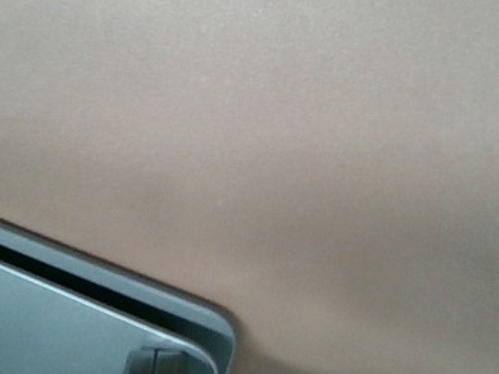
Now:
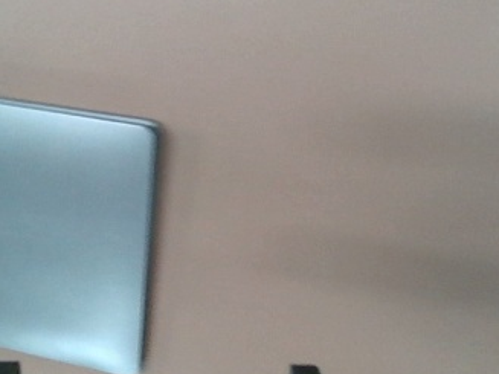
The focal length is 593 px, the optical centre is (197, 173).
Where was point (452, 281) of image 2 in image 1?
out of view
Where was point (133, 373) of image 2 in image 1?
out of view
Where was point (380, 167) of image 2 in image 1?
out of view
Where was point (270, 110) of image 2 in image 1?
out of view
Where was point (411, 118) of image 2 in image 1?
out of view
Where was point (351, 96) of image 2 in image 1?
out of view
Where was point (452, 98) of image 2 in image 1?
out of view
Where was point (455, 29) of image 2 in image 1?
out of view
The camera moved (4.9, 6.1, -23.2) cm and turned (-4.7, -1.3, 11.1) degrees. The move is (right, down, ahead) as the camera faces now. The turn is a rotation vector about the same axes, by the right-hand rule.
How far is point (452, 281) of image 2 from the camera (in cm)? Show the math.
Same point in image 1: out of view, so can't triangulate
Depth ≈ 40.3 cm
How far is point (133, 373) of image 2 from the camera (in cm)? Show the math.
Same point in image 1: out of view, so can't triangulate
Depth ≈ 47.3 cm
